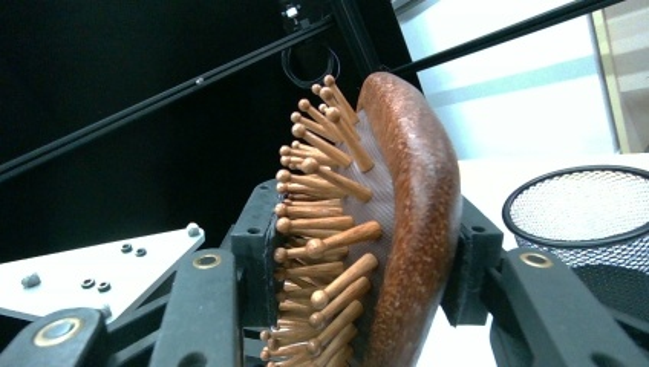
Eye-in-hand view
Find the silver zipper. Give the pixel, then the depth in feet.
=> No silver zipper in view, so I can't say.
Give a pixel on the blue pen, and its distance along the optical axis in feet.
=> I can't find the blue pen in this picture.
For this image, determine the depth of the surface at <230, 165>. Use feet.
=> 4.4 feet
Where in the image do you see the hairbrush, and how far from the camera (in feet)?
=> <421, 199>, 0.2 feet
